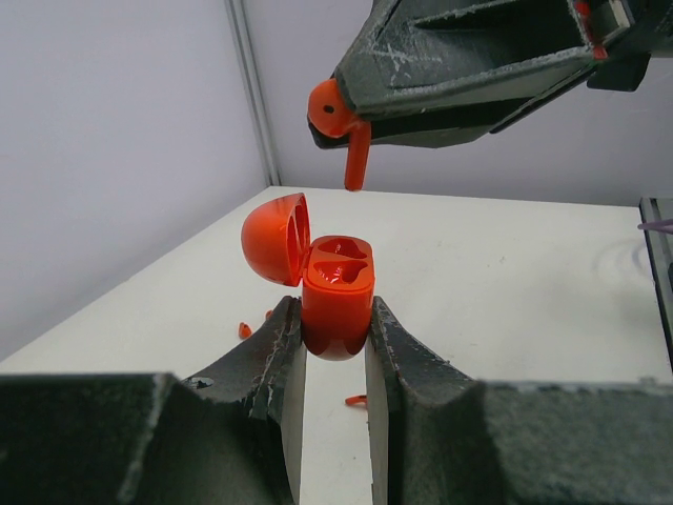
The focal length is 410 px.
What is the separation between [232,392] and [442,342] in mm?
398

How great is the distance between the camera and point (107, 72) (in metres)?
0.606

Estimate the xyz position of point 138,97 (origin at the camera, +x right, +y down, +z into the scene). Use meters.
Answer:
(-0.318, -0.255, 0.654)

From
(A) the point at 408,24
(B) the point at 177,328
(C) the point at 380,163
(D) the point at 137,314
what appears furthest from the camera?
(C) the point at 380,163

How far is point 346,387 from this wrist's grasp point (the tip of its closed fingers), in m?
0.275

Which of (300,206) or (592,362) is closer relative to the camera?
(300,206)

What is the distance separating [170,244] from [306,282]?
0.696m

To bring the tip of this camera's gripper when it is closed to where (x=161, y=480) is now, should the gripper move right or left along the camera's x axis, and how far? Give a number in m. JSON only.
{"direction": "left", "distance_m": 0.017}

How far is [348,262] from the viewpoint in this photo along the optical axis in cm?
12.8

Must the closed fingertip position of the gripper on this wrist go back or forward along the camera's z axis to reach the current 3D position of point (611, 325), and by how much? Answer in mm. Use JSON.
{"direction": "forward", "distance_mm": 271}

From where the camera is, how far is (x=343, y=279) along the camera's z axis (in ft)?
0.401

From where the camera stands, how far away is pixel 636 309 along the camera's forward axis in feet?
1.426

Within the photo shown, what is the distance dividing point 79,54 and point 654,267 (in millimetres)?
801

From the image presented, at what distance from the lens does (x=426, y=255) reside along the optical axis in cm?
59.2

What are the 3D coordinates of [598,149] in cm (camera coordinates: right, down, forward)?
(41.2, -16.8, 64.2)

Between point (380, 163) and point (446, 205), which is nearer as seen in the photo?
point (446, 205)

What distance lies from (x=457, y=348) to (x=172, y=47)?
0.663 meters

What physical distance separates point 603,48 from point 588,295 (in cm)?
40.7

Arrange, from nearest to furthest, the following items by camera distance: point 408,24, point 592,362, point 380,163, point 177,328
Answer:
point 408,24
point 592,362
point 177,328
point 380,163

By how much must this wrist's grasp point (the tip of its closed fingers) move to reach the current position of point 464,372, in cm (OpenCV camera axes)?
(12.3, 9.4, 24.7)

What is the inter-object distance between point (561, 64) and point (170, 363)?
466 millimetres

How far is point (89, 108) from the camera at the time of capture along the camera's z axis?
0.590 metres

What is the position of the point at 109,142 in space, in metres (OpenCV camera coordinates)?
(-0.346, -0.174, 0.623)

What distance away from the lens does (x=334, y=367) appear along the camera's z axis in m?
0.426

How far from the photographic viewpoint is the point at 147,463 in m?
0.036

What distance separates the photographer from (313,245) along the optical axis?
0.447 feet

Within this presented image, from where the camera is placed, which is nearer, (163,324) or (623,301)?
(623,301)
